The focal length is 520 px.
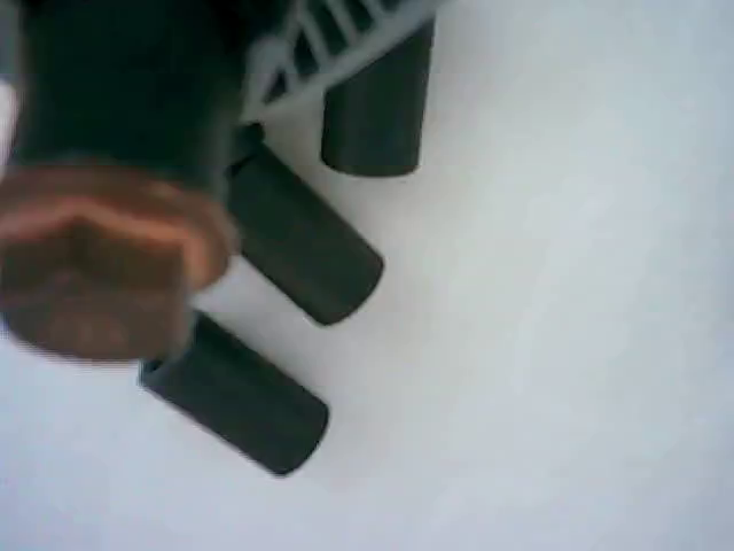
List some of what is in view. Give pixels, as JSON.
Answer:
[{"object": "black sleeve", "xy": [115, 82]}]

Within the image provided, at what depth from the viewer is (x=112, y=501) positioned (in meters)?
0.202

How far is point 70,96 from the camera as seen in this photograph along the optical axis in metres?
0.049

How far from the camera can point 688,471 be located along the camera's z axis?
19.9cm

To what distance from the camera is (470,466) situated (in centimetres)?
20.2

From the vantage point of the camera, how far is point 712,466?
20.0 centimetres

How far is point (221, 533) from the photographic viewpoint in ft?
0.640

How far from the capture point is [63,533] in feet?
0.646

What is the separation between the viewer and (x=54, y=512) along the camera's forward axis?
200 millimetres
